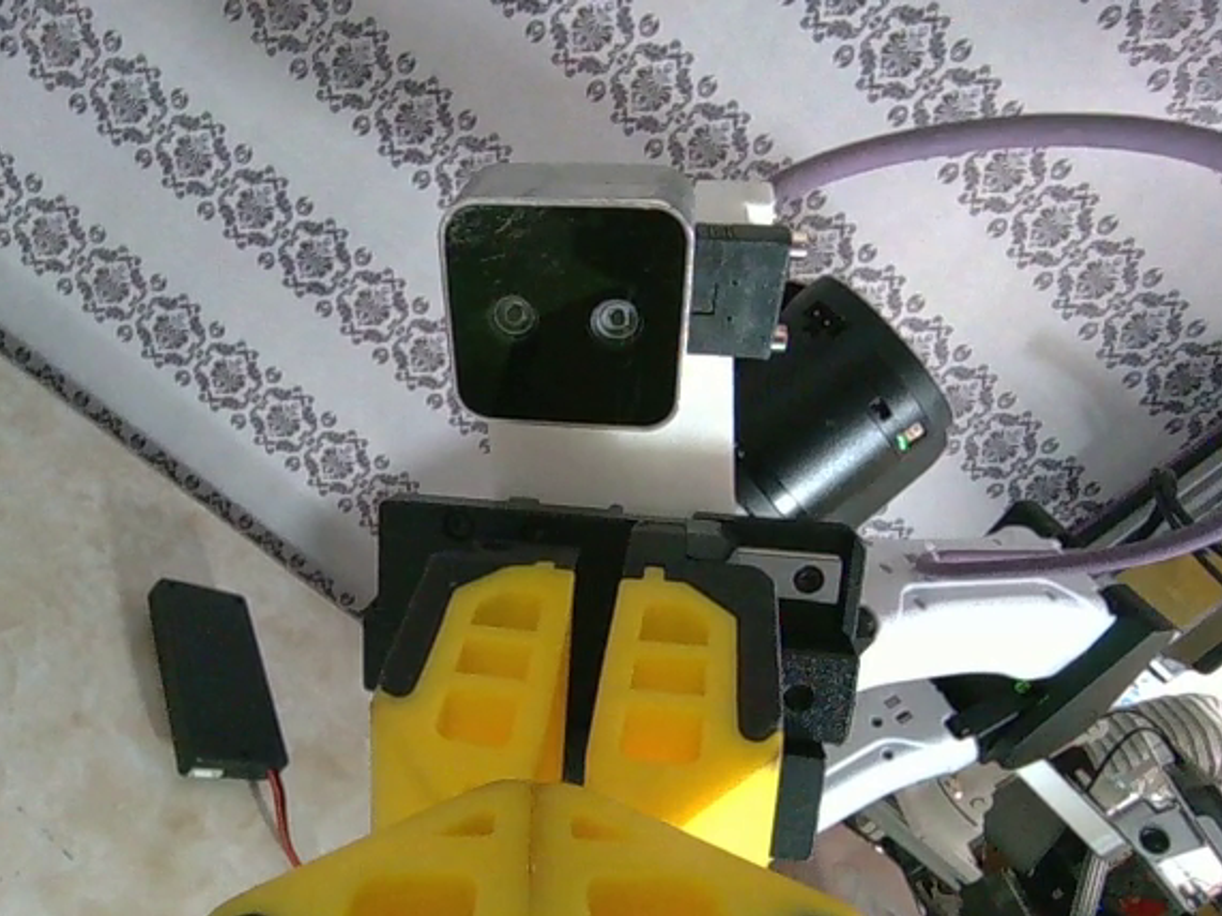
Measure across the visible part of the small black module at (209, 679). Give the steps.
True size ~ 6.7 cm
Edges: (163, 688), (264, 669)
Apparent size = sqrt((264 - 163)**2 + (688 - 669)**2) = 103 px
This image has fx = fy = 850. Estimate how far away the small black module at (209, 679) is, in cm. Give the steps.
Distance from the camera = focal length * true size / apparent size = 850 * 6.7 / 103 = 55.3 cm
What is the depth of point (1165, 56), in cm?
58.7
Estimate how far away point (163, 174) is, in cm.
66.4
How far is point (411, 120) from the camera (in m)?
0.635
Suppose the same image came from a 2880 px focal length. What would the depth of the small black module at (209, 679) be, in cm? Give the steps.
Distance from the camera = focal length * true size / apparent size = 2880 * 6.7 / 103 = 187.3 cm
